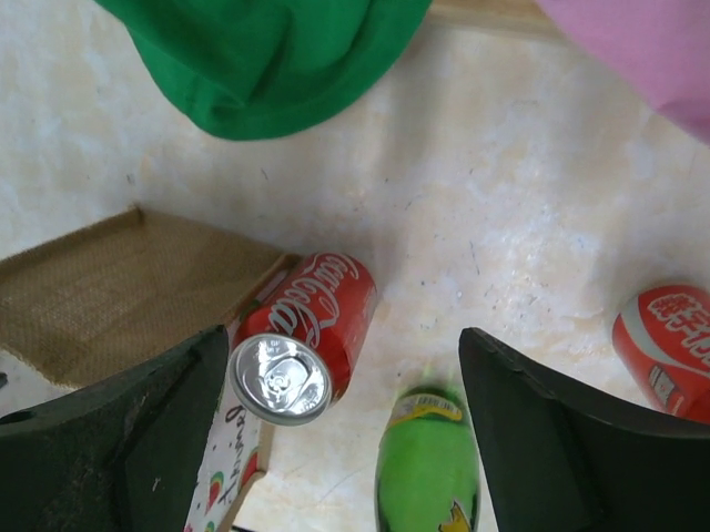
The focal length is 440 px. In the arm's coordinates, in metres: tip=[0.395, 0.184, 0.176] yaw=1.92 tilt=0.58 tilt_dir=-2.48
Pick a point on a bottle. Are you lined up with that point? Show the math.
Bottle: pixel (427, 466)
Where the gripper would land: (391, 228)
Gap right in the image ≈ 0.035 m
Gap up in the image ≈ -0.126 m
Image right, in the arm's axes = (cos(yaw), sin(yaw)) = (cos(1.92), sin(1.92)) = (-0.342, 0.940)
Image up, in the arm's axes = (-sin(yaw), cos(yaw)) = (-0.940, -0.342)
Move = gap right * image right + gap up * image up = 0.035 * (-0.342, 0.940) + (-0.126) * (-0.940, -0.342) = (0.106, 0.076) m
Target = tip + move = (0.395, 0.184) + (0.106, 0.076) = (0.501, 0.260) m
Distance to move = sqrt(0.106^2 + 0.076^2) = 0.130 m
Lined up (within 0.02 m)? 0.130 >= 0.02, so no
